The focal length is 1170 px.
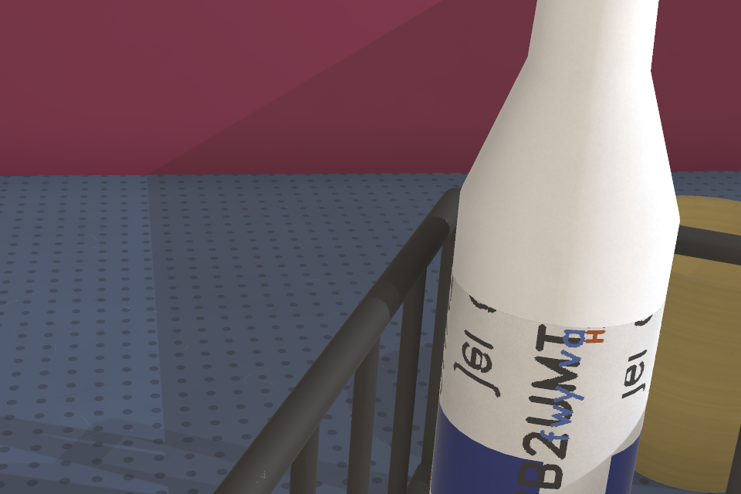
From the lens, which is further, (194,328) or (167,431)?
(194,328)

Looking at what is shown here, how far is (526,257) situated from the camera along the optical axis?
0.982 ft

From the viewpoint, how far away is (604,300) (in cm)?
30.1

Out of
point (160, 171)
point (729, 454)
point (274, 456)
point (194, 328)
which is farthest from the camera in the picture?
point (160, 171)

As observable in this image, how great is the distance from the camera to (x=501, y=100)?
2.416 feet

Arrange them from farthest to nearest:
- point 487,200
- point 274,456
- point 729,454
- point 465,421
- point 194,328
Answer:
point 194,328 → point 729,454 → point 465,421 → point 487,200 → point 274,456

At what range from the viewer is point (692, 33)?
744 mm

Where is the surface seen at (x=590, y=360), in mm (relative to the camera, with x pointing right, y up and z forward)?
(58, -30, 308)

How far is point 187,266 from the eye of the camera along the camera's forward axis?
0.594 m

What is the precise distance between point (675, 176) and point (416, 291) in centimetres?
46.9

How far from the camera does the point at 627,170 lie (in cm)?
29.5

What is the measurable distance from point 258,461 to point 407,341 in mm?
126

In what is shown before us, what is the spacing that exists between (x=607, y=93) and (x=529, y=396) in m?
0.083

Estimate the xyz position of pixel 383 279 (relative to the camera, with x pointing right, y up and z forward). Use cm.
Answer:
(0.3, -0.9, 31.6)

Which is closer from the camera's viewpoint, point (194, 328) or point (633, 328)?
point (633, 328)

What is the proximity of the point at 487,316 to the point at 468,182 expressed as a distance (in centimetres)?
3.7

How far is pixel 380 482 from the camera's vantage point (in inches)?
17.01

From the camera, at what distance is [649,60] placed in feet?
0.977

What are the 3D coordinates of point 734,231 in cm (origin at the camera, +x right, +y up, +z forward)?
(14.7, 0.6, 47.2)

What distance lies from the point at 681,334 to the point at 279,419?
0.205 metres

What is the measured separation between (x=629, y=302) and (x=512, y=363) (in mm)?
35

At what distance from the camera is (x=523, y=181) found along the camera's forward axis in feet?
0.978

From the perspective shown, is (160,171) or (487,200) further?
(160,171)
